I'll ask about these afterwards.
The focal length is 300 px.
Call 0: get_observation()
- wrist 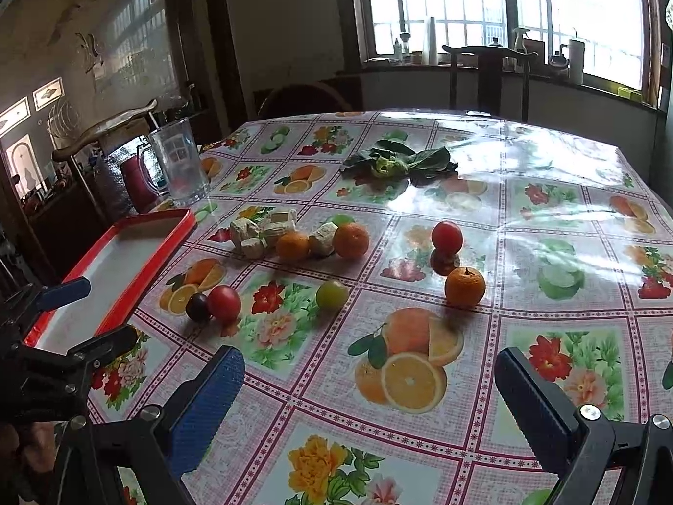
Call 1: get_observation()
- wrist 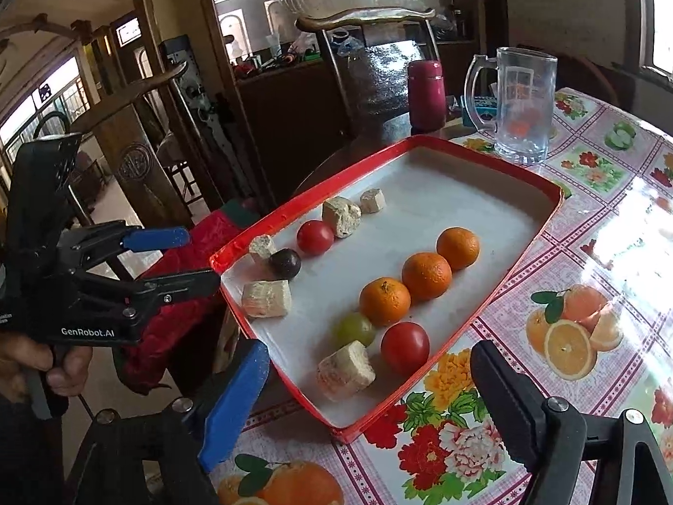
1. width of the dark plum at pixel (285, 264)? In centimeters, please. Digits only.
2.7
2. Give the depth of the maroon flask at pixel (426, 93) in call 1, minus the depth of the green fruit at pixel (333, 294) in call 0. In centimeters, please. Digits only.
22.8
